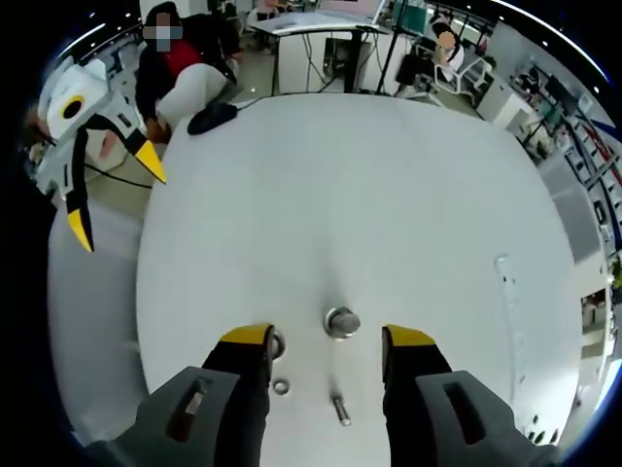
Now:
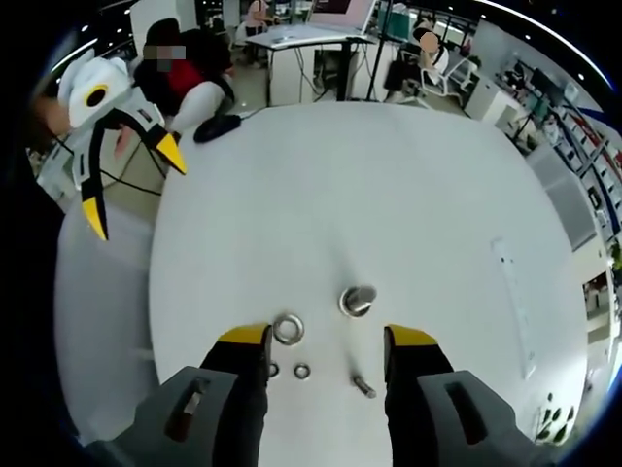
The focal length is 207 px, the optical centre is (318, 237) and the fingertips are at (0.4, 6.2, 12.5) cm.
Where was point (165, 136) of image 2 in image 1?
[144, 143]
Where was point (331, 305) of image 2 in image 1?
[317, 321]
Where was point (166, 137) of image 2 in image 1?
[145, 144]
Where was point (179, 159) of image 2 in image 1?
[158, 168]
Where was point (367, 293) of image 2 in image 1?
[352, 322]
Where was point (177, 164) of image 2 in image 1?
[156, 174]
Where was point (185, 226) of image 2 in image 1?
[173, 226]
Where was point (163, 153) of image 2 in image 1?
[142, 162]
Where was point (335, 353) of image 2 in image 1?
[317, 372]
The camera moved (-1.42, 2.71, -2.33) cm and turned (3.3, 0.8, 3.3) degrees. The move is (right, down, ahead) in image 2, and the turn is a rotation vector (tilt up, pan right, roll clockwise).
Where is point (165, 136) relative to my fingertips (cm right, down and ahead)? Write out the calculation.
Same point in image 1: (144, 143)
Lens distortion: too large to triangulate
Estimated depth ≈ 15.5 cm
Right of the camera ≈ -16.3 cm
Down from the camera ≈ -10.8 cm
Offset = (right, down, depth) - fingertips = (-16.3, -10.8, 15.5) - (0.4, 6.2, 12.5) = (-16.7, -17.0, 3.0) cm
Would the fingertips close on that exact spot? no
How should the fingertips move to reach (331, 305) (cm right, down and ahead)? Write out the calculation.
Same point in image 1: (317, 321)
Lens distortion: too large to triangulate
Estimated depth ≈ 23.2 cm
Right of the camera ≈ 1.5 cm
Down from the camera ≈ 7.8 cm
Offset = (right, down, depth) - fingertips = (1.5, 7.8, 23.2) - (0.4, 6.2, 12.5) = (1.1, 1.6, 10.7) cm
Would the fingertips close on that exact spot? no
